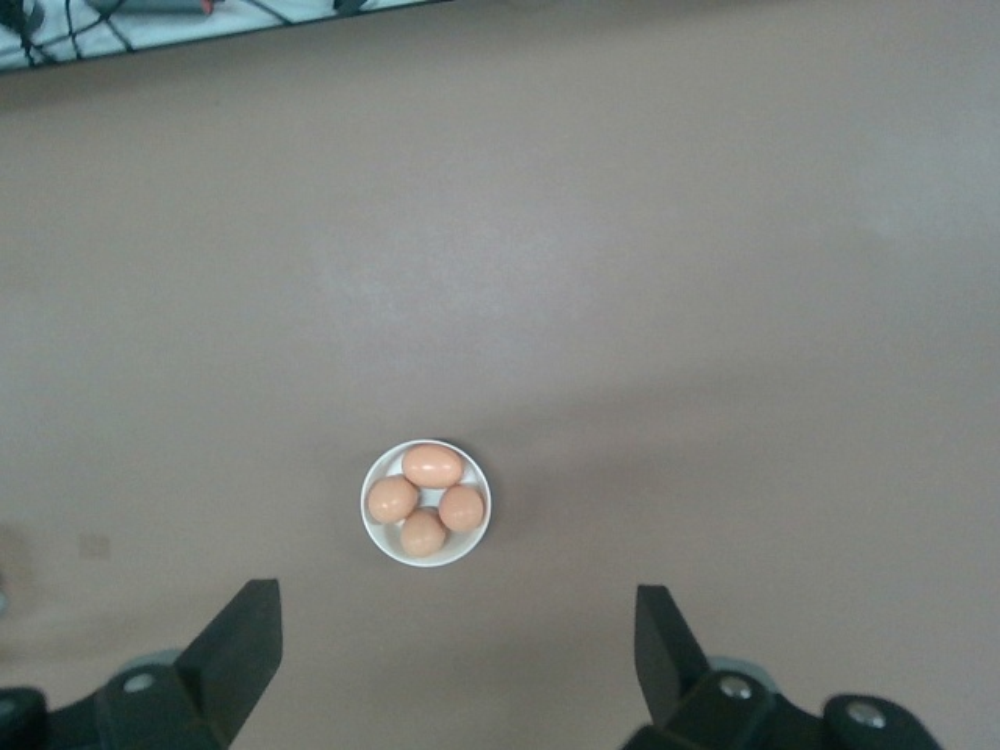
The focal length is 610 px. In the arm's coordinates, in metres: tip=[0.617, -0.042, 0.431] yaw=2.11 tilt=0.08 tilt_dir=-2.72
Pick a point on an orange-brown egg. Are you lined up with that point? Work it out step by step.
Orange-brown egg: at (391, 496)
Where the gripper would land: (485, 420)
Offset right in the picture: about -0.086 m
Offset up in the picture: about -0.063 m
Picture right, in the arm's axes = (cos(yaw), sin(yaw)) = (cos(2.11), sin(2.11)) = (-0.513, 0.858)
Picture up, in the arm's axes = (-sin(yaw), cos(yaw)) = (-0.858, -0.513)
Move = offset right * picture right + offset up * picture up = -0.086 * (-0.513, 0.858) + (-0.063) * (-0.858, -0.513) = (0.098, -0.041) m
Target = tip + move = (0.617, -0.042) + (0.098, -0.041) = (0.715, -0.083) m
Length of the move = sqrt(0.098^2 + (-0.041)^2) = 0.106 m
Lined up (within 0.02 m)? 0.106 >= 0.02, so no
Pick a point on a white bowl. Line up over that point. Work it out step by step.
White bowl: at (460, 542)
Where the gripper would land: (485, 420)
Offset right in the picture: about -0.025 m
Offset up in the picture: about -0.111 m
Picture right, in the arm's axes = (cos(yaw), sin(yaw)) = (cos(2.11), sin(2.11)) = (-0.513, 0.858)
Picture up, in the arm's axes = (-sin(yaw), cos(yaw)) = (-0.858, -0.513)
Move = offset right * picture right + offset up * picture up = -0.025 * (-0.513, 0.858) + (-0.111) * (-0.858, -0.513) = (0.108, 0.035) m
Target = tip + move = (0.617, -0.042) + (0.108, 0.035) = (0.725, -0.007) m
Length of the move = sqrt(0.108^2 + 0.035^2) = 0.114 m
Already lined up (within 0.02 m)? 0.114 >= 0.02, so no
